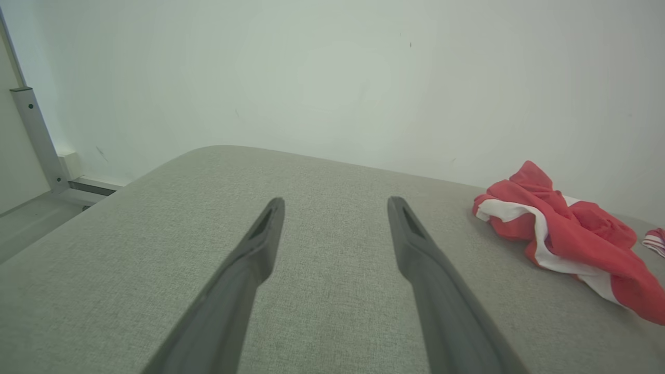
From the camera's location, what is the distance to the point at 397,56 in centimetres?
56.2

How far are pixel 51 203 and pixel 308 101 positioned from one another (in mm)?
812

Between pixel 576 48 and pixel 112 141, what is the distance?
4.001ft

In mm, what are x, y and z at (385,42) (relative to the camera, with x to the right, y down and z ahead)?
(118, -346, 552)

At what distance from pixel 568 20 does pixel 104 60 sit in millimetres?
1099

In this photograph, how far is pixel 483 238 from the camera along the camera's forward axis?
1.079 ft

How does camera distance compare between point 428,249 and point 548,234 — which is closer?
point 428,249

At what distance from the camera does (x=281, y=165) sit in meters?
0.447

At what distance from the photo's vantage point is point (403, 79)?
0.582 metres

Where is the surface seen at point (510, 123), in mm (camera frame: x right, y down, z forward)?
(433, -181, 601)

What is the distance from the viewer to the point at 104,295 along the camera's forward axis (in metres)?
0.211

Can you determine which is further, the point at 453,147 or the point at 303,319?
the point at 453,147

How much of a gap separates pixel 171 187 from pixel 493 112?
0.686 m

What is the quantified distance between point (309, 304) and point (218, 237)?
5.06 inches

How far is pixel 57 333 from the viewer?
0.183 metres

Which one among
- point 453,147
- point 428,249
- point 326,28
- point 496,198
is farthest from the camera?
point 453,147

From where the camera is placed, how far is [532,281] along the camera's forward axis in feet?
0.903

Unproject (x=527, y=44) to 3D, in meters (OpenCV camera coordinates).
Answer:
(0.422, -0.334, 0.525)

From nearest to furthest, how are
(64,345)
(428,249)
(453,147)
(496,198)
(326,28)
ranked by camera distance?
(428,249) < (64,345) < (496,198) < (326,28) < (453,147)

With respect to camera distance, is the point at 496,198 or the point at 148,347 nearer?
the point at 148,347

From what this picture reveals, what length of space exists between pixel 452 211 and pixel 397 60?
382 mm

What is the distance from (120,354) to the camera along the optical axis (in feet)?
0.589

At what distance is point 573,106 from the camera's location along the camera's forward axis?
567 millimetres
